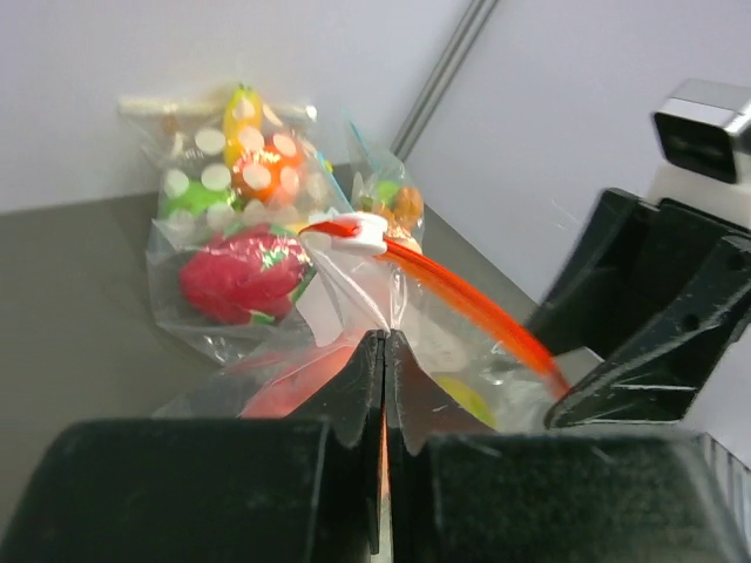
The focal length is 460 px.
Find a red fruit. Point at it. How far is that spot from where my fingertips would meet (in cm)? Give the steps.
Where the fingertips would meet: at (384, 341), depth ≈ 14.9 cm
Red fruit: at (249, 276), depth ≈ 40.9 cm
Forward = object depth − fingertip depth = 40.9 − 14.9 = 26.0 cm
Right of the fingertips ≈ -11.9 cm
Down from the fingertips ≈ -2.5 cm
Distance = √(forward² + right² + down²) = √(26.0² + (-11.9)² + (-2.5)²) = 28.7 cm
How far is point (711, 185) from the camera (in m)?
0.229
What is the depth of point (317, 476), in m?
0.035
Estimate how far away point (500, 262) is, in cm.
86.2
